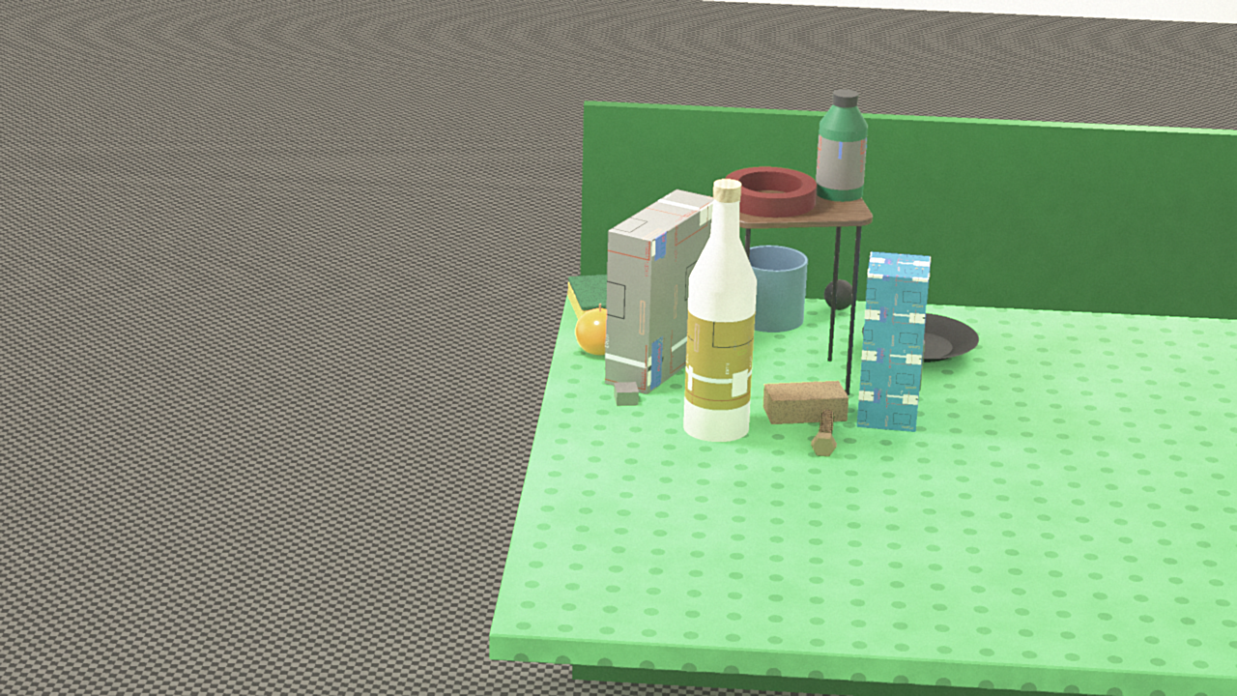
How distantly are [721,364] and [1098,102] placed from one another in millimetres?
4107

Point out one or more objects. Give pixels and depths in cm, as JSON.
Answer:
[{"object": "bottle", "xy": [842, 150], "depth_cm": 277.8}]

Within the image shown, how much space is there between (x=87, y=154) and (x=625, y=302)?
345.5 centimetres

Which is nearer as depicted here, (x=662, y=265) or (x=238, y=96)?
(x=662, y=265)

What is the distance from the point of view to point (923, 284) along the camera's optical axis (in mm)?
2689

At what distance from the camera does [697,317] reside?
2.679m

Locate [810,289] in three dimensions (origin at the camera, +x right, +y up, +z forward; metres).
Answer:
(0.280, 0.085, 3.469)

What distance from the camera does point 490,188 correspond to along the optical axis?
5811 mm

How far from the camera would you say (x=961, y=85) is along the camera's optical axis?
21.869 feet

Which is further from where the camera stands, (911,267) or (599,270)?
(599,270)

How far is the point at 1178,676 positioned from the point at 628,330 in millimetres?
819

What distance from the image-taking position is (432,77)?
6.607m

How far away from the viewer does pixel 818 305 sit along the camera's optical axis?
3.103m

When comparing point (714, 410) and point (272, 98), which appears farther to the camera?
point (272, 98)

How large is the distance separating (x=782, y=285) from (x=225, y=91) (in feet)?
12.253

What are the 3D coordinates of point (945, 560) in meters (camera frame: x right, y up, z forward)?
(0.343, -0.222, 2.486)

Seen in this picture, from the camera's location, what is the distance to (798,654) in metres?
2.311

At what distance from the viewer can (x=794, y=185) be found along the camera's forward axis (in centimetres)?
281.4
